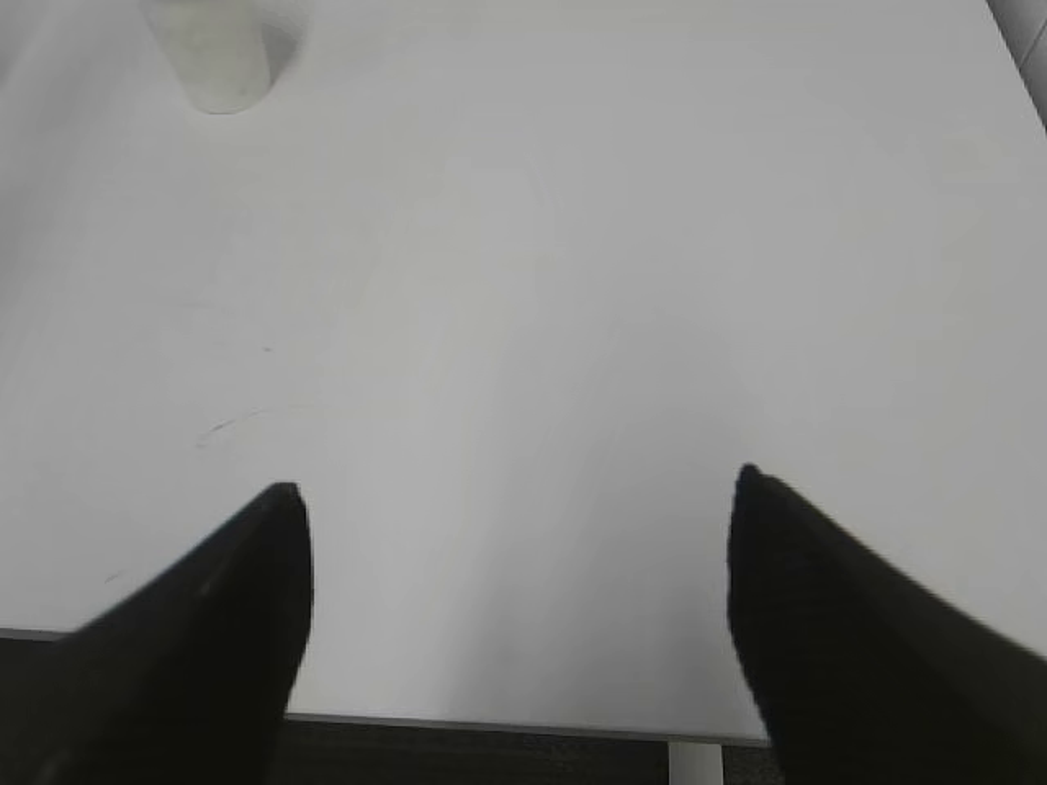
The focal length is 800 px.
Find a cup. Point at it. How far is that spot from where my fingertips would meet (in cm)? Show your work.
Where the fingertips would meet: at (519, 530), depth ≈ 12.1 cm
Cup: at (215, 56), depth ≈ 45.6 cm
Ahead = object depth - fingertip depth = 45.6 - 12.1 = 33.5 cm
Right of the fingertips ≈ -17.5 cm
Down from the fingertips ≈ -19.8 cm
Distance = √(ahead² + right² + down²) = √(33.5² + (-17.5)² + (-19.8)²) = 42.7 cm
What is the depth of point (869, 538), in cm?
34.6
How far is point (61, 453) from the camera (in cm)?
37.1
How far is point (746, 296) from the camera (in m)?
0.418
